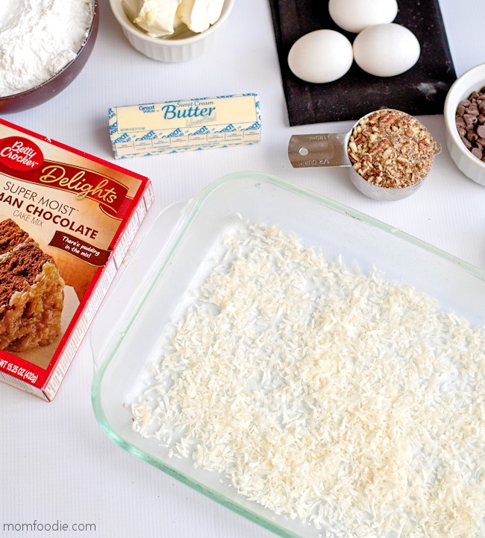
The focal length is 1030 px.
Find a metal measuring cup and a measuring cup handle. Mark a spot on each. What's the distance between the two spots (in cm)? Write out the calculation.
Metal measuring cup: at (340, 158), depth ≈ 82.6 cm
Measuring cup handle: at (318, 150), depth ≈ 83.1 cm
Difference across the image ≈ 1.9 cm
Depth difference = 83.1 - 82.6 = 0.5 cm
Total distance = √(difference across the image² + depth difference²) = √(1.9² + 0.5²) = 2.0 cm
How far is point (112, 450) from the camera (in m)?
0.796
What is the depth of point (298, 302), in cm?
82.3
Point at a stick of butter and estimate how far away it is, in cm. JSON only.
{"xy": [185, 124], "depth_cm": 83.2}
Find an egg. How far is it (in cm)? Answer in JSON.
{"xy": [386, 50], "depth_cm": 83.8}
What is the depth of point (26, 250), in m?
0.793
